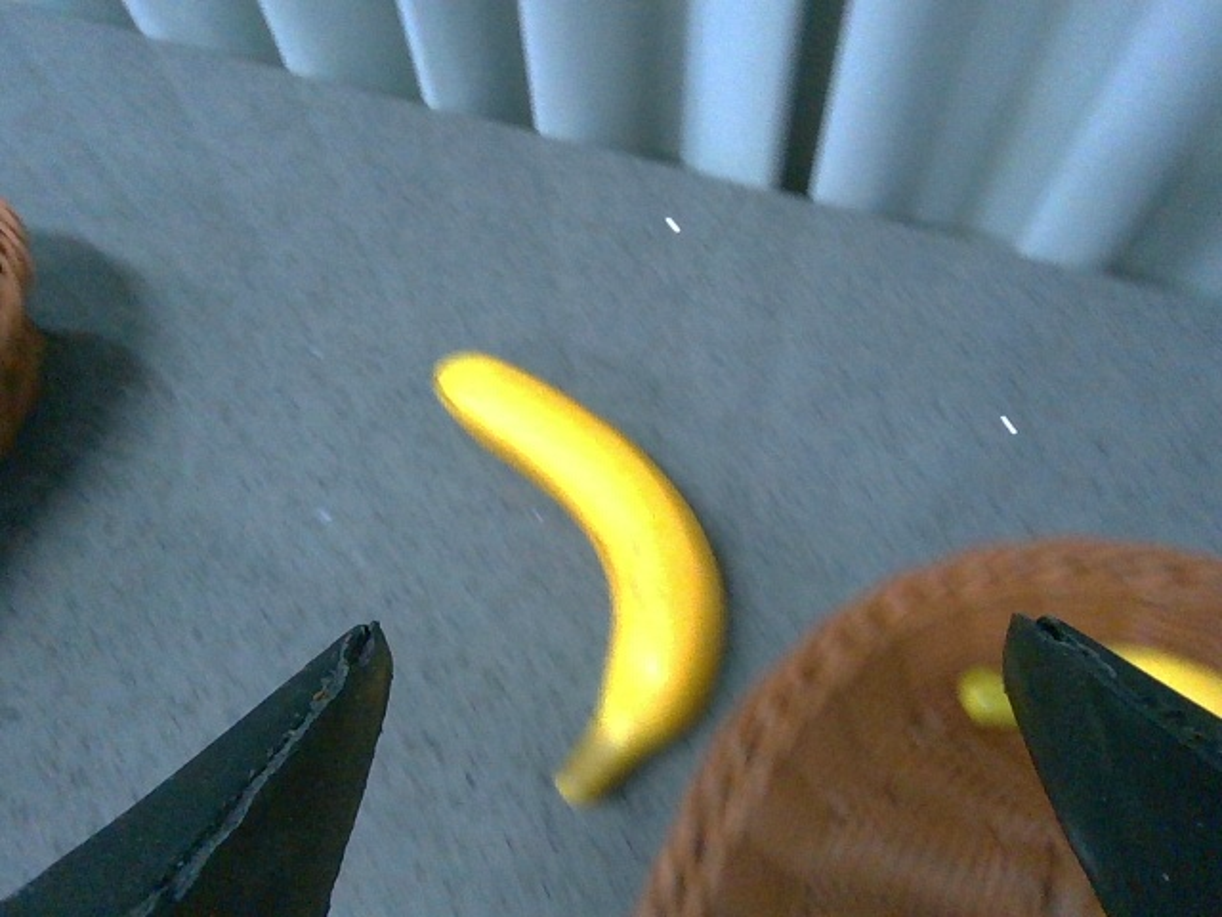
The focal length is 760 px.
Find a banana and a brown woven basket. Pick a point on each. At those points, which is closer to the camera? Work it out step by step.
Banana: at (642, 530), depth ≈ 26.4 cm
Brown woven basket: at (850, 793), depth ≈ 23.9 cm
Depths: 23.9 < 26.4
Closer to the camera: brown woven basket
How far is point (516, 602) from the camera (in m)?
0.296
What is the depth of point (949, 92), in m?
0.379
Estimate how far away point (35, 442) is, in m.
0.349
